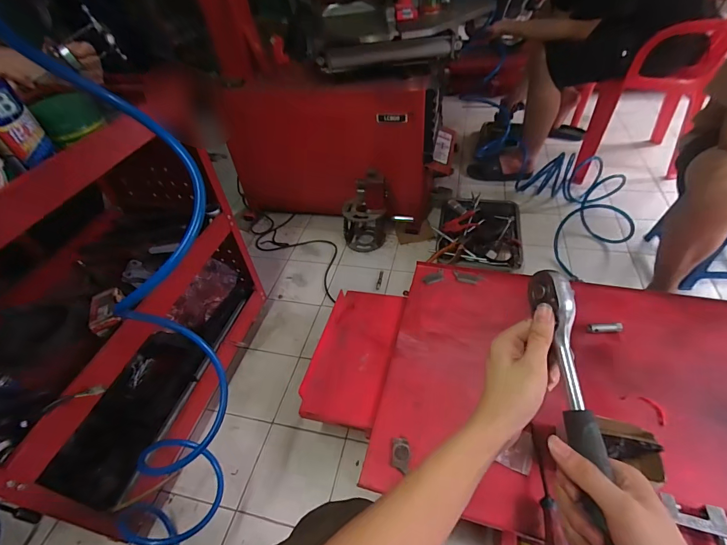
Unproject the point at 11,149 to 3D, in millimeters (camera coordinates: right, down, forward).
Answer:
(-482, -169, 499)

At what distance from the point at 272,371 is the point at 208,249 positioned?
15.32 inches

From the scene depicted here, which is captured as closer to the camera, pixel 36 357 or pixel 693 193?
pixel 36 357

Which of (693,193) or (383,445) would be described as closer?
(383,445)

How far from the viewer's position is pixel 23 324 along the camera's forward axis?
71.2 centimetres

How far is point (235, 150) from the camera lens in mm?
1518

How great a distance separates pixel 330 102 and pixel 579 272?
1.189 meters

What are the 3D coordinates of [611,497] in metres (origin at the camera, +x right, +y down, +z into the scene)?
(0.182, 0.166, 0.268)

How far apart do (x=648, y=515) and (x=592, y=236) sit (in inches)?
48.25

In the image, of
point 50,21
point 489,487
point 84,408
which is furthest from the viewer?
point 50,21

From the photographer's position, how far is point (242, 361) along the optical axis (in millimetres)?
1061

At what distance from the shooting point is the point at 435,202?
58.54 inches

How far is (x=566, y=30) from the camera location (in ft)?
3.762

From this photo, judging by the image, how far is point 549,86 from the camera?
127.1cm

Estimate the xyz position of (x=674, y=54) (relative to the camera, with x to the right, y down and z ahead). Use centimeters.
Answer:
(104.0, -73.1, 122.0)

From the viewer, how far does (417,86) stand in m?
1.102

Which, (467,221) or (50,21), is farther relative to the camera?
(50,21)

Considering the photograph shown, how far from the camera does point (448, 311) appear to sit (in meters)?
0.909

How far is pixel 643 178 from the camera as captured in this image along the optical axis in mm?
1497

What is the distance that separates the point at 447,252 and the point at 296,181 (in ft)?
2.895

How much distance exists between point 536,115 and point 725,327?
902mm

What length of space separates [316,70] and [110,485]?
1.207m

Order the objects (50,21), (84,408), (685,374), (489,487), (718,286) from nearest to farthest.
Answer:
(84,408) → (489,487) → (685,374) → (718,286) → (50,21)
